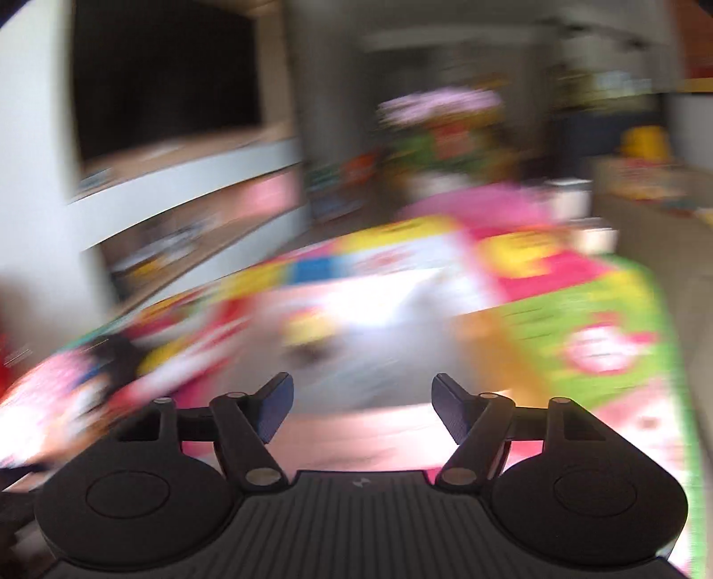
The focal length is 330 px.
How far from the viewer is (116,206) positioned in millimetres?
1069

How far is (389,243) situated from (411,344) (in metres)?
0.26

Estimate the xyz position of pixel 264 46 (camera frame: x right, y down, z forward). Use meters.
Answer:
(-0.732, -1.897, 1.881)

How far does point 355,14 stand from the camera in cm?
338.3

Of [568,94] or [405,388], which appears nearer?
[405,388]

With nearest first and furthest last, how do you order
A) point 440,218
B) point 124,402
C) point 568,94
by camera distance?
point 124,402, point 440,218, point 568,94

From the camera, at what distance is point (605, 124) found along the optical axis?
4.882ft

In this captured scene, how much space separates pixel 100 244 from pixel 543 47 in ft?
18.08

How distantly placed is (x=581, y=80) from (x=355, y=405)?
283.4cm

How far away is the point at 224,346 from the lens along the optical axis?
0.35 metres

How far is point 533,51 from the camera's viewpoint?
11.726ft

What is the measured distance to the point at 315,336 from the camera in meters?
0.38

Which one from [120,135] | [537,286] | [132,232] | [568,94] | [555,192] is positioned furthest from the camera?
[568,94]

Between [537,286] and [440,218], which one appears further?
[440,218]

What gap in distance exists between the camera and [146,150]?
1.30 m

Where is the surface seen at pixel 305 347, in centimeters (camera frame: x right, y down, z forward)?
(-6.4, 5.4, 36.5)

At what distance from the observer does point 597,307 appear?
0.37 meters

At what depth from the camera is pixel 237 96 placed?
5.871 ft

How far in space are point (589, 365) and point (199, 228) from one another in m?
2.14

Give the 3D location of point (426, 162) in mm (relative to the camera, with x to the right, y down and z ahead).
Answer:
(246, -527, 1189)

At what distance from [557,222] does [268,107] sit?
7.202 ft

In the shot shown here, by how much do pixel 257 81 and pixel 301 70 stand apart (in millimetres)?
601

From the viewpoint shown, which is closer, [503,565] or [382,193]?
[503,565]
